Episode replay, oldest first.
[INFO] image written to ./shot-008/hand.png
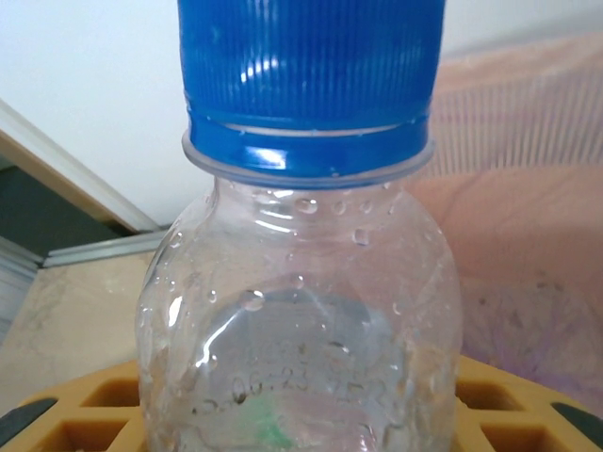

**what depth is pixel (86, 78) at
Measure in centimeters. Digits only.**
51.5

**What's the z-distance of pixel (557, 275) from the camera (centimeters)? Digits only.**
39.4

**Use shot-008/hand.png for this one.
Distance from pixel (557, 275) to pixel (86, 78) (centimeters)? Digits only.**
64.2

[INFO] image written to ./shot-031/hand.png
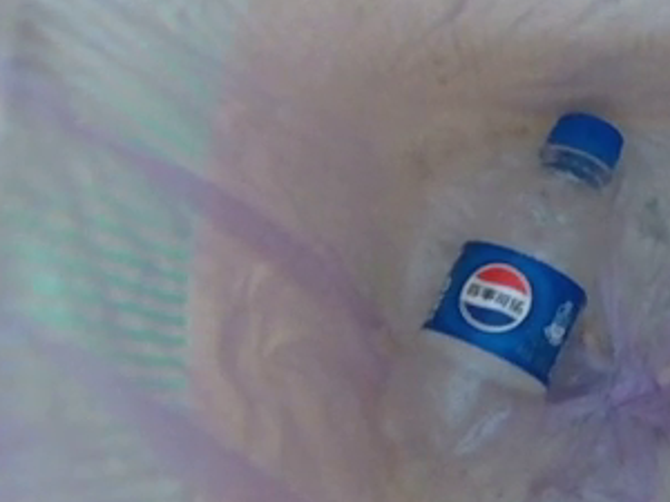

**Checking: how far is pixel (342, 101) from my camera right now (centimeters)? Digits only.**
31.2

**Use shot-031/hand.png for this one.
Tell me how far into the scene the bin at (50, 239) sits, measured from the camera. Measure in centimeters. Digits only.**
15.8

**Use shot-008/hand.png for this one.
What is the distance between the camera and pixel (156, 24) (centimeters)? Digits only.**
44.0

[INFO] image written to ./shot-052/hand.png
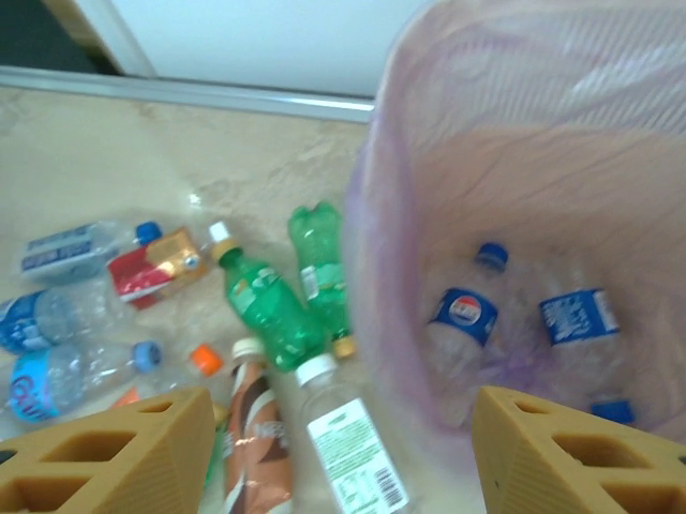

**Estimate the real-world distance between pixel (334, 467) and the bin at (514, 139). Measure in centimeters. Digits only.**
30.2

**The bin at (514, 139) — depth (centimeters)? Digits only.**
30.2

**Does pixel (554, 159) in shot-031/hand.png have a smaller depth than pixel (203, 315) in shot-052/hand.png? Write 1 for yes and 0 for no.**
1

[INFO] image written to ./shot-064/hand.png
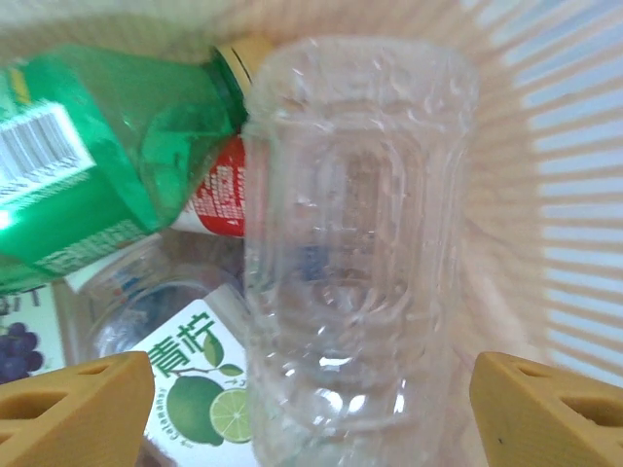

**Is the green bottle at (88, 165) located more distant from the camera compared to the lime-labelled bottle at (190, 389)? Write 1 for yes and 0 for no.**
0

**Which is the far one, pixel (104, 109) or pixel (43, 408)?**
pixel (104, 109)

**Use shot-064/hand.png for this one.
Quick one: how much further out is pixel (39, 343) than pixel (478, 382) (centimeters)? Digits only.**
6.9

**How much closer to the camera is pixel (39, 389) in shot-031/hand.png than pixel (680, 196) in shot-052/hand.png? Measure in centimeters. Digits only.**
14.6

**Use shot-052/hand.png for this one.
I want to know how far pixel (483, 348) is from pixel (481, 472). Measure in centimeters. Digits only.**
34.4

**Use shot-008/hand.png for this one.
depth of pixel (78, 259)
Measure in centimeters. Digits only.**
79.0

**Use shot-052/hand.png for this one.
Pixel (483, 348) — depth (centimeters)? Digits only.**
41.2

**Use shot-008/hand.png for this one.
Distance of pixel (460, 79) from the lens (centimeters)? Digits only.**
22.7

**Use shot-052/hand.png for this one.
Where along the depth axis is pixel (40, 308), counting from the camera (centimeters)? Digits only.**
43.2

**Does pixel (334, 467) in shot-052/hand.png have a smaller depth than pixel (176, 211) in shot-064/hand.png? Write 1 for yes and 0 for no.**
0

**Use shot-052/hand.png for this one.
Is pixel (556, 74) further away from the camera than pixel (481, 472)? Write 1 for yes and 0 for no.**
1

